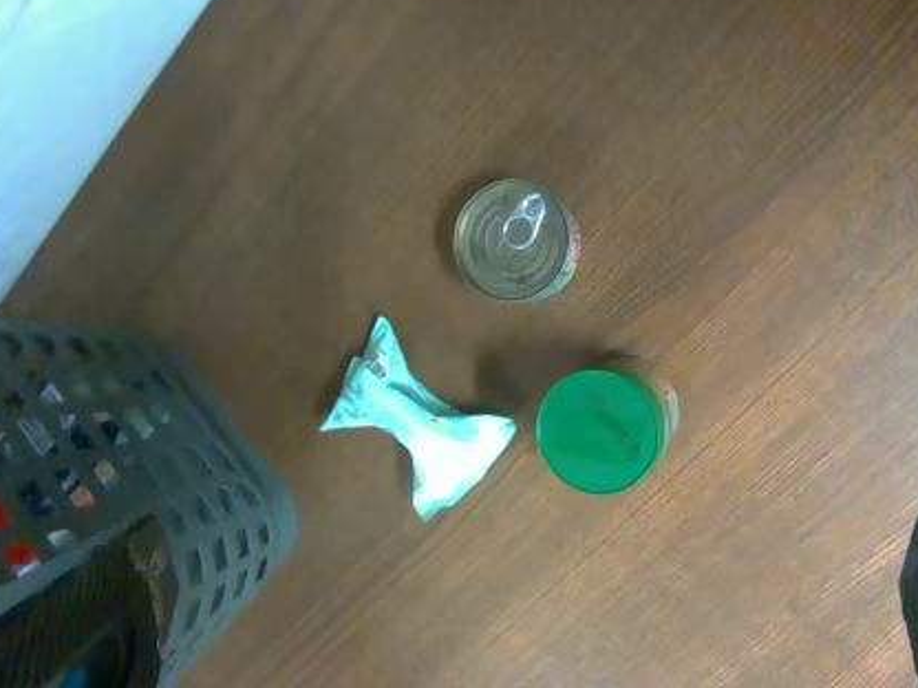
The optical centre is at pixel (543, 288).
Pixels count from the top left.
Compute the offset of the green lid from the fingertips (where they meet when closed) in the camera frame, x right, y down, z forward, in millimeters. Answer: 30, 29, 277
